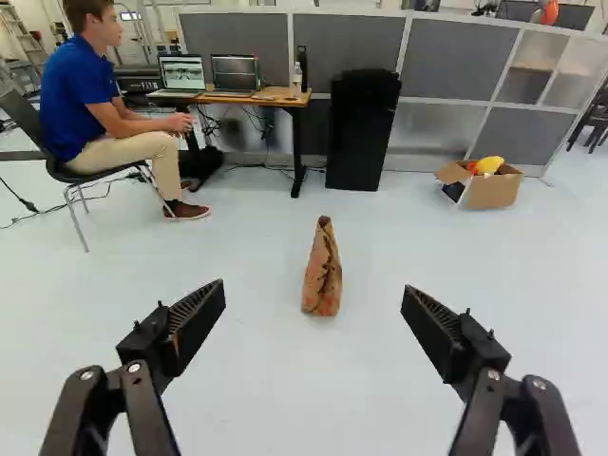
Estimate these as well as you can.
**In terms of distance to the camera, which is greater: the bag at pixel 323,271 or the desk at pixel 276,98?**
The desk sits farther back.

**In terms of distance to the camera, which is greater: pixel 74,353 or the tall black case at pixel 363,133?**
The tall black case at pixel 363,133 sits farther back.

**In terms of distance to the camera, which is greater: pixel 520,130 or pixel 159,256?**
Pixel 520,130 sits farther back.

